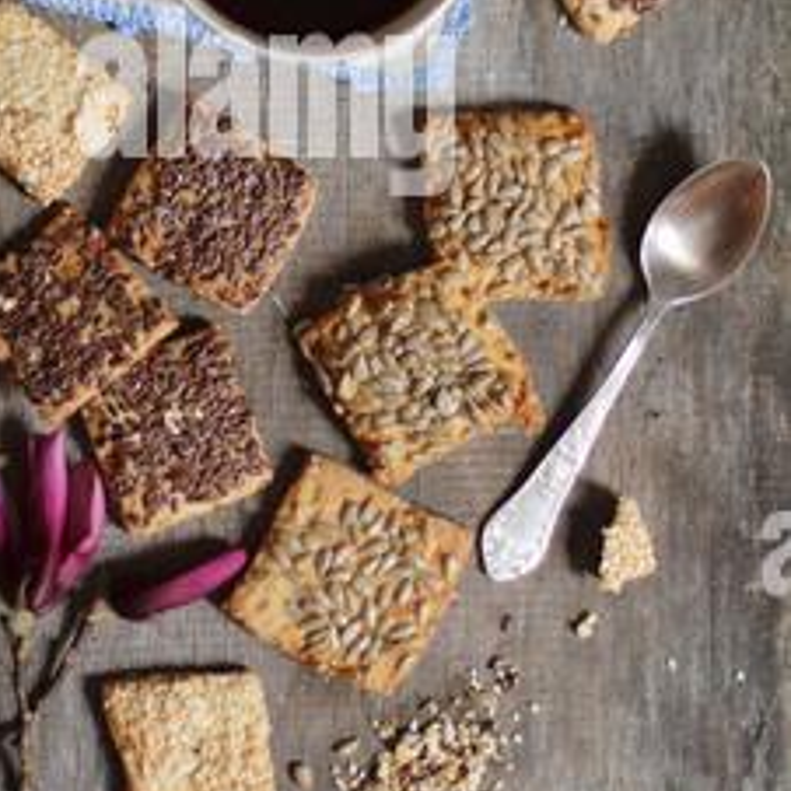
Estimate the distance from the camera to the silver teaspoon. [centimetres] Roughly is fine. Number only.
71
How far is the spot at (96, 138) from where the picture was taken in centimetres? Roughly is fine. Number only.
70
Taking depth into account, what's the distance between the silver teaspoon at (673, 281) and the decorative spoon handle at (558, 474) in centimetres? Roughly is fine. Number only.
6
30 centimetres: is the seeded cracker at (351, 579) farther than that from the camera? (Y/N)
Y.
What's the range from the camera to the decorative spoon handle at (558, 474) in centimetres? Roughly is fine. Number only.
70
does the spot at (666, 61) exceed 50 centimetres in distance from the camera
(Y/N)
Y.
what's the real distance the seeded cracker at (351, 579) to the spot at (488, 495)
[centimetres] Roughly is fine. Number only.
5
